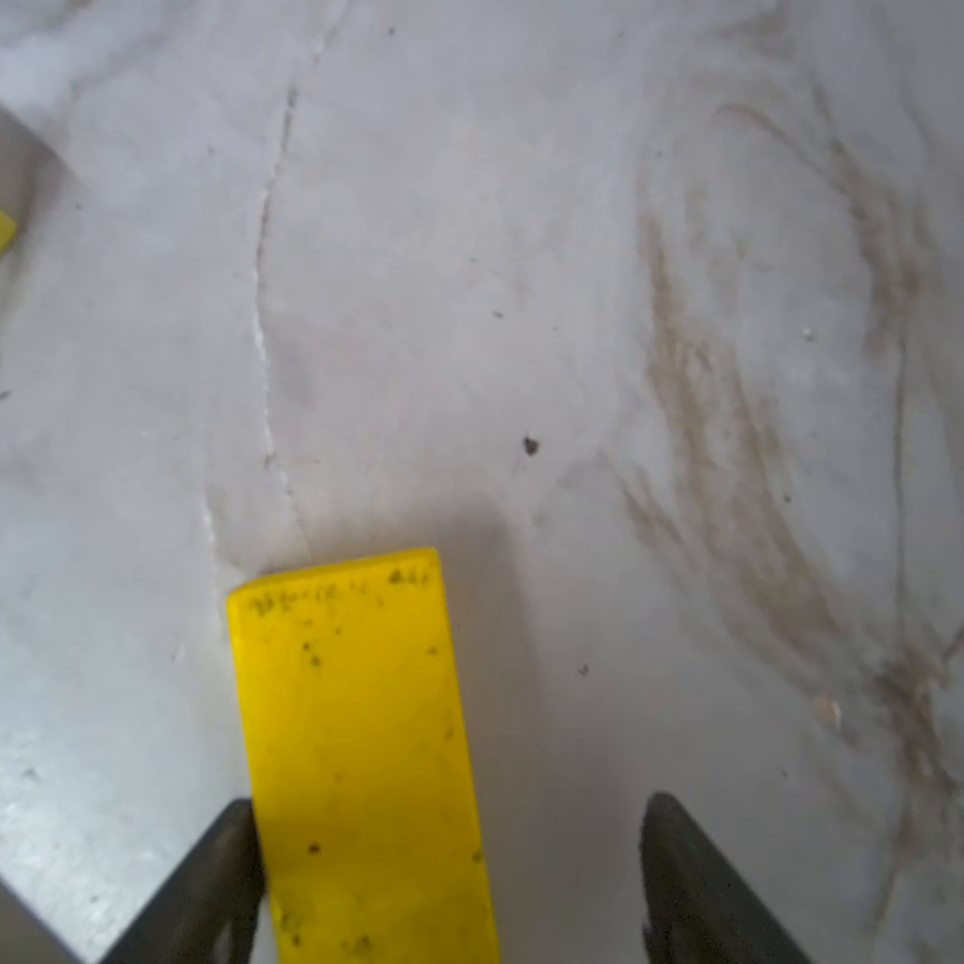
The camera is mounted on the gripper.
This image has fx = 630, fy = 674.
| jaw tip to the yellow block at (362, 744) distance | 24 mm. |
